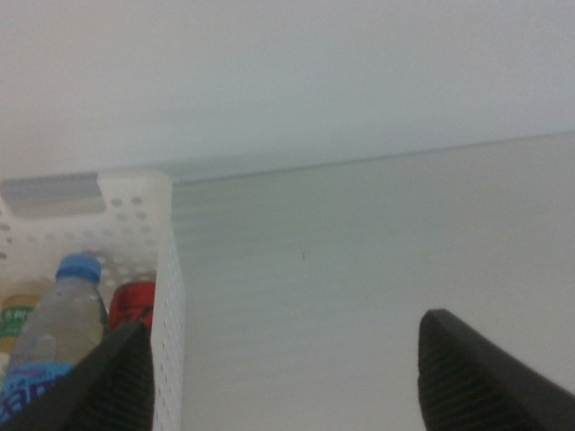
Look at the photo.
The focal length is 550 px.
**Guess how far the red soda can at column 134, row 304 is from the lens. Roughly is fine. Tell me briefly.**
That's 437 millimetres.

**How much distance separates the camera from the surface at column 334, row 328? Roughly is fine. Tell me briefly.**
I'd estimate 477 millimetres.

**camera to the surface at column 147, row 30 distance pls
Roughly is fine. Tell me briefly.**
469 millimetres, roughly.

**Compute the depth of the surface at column 277, row 413 in camera coordinates. Roughly is fine. Tell me briefly.**
Around 429 millimetres.

**What depth would a depth sensor at the camera report for the surface at column 323, row 302? Roughly is fine. Tell me briefly.**
494 millimetres or so.

**What's the z-distance of the surface at column 523, row 154 from the camera? Roughly is fine. Tell me briefly.**
Estimated at 606 millimetres.

**I'd like the distance from the camera to the surface at column 509, row 60. Roughly is fine. Tell me briefly.**
I'd say 547 millimetres.

**how far away is the surface at column 509, row 63 from the camera in this shot
Roughly is fine. Tell me briefly.**
The depth is 549 millimetres.

